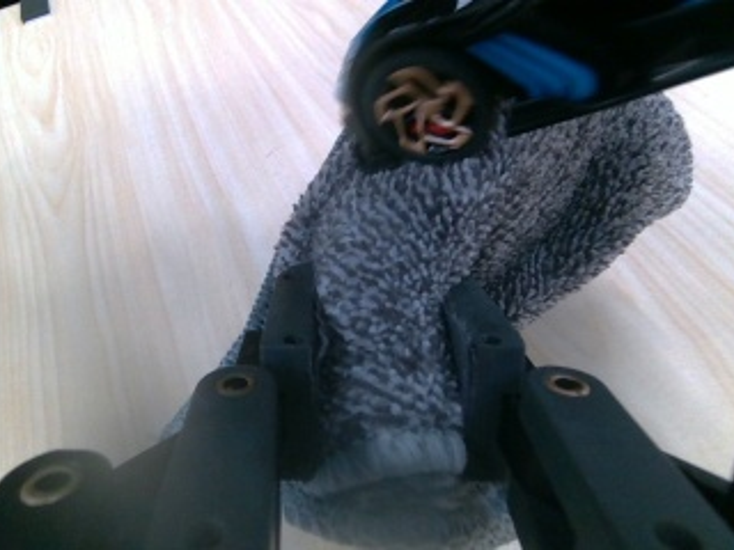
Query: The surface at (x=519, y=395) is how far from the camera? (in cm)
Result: 7.6 cm.
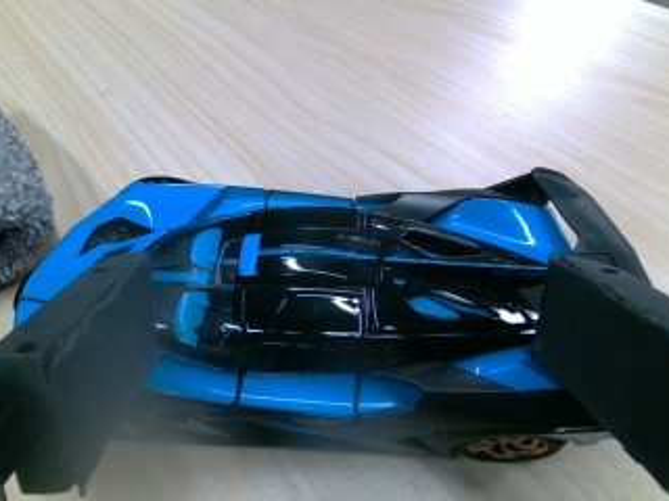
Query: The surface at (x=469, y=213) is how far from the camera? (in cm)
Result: 12.0 cm.
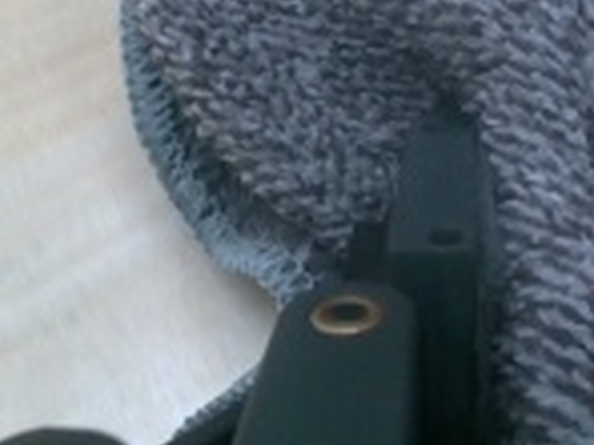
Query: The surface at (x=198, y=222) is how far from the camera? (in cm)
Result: 11.9 cm.
